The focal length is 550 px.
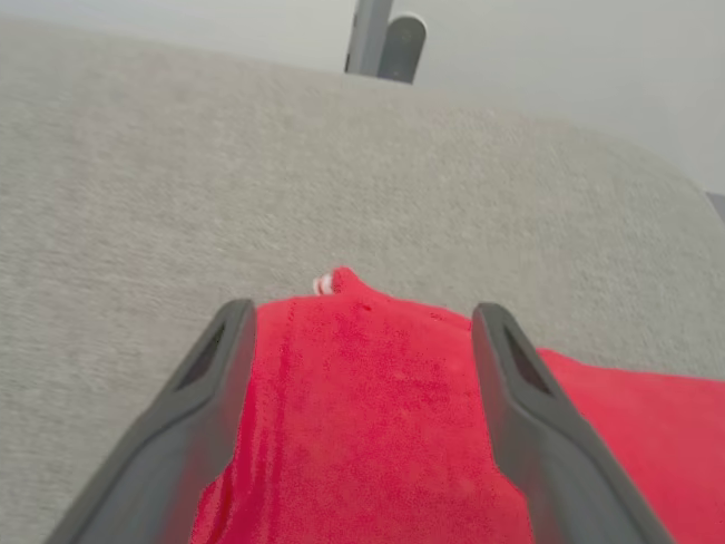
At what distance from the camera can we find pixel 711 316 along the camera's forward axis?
0.999 feet

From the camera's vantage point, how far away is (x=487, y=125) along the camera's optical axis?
357mm

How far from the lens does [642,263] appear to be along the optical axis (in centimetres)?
31.5

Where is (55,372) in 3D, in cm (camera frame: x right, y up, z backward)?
(-11.4, -3.7, -20.9)

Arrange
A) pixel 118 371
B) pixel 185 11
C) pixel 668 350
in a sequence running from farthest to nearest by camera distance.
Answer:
pixel 185 11 > pixel 668 350 > pixel 118 371

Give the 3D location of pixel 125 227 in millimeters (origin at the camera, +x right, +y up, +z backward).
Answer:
(-105, 19, -246)

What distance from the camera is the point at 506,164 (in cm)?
33.7

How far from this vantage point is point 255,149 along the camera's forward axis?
0.29 m

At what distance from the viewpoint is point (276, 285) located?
0.25 meters

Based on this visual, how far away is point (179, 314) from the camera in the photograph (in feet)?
0.76

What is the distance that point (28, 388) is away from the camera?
0.669 feet

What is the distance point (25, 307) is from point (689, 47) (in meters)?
0.72

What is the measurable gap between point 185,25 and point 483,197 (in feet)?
1.28

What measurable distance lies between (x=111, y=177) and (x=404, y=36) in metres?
0.46

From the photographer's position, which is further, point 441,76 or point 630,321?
point 441,76

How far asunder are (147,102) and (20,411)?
0.567 ft

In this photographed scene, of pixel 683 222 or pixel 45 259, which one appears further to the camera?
pixel 683 222

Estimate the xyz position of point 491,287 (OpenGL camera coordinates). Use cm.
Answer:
(6.4, -0.7, -27.6)

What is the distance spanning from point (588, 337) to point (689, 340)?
0.202 feet

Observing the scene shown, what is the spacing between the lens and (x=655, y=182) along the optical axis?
366 millimetres

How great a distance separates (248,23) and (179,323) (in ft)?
1.34

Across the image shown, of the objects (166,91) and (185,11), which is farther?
(185,11)

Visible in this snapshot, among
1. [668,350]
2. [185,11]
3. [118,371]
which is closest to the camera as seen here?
[118,371]
